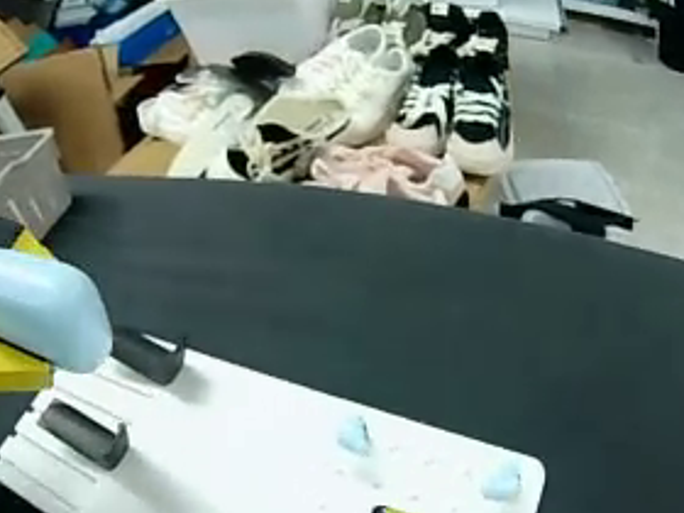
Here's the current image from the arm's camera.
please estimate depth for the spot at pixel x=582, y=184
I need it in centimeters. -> Its depth is about 151.0 centimeters.
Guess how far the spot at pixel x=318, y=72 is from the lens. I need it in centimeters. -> Looks like 90.3 centimeters.
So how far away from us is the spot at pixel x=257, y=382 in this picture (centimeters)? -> Looks like 28.0 centimeters.
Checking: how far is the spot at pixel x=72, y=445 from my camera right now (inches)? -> About 9.3 inches.
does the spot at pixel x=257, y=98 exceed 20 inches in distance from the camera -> yes
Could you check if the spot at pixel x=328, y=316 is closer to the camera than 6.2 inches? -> no
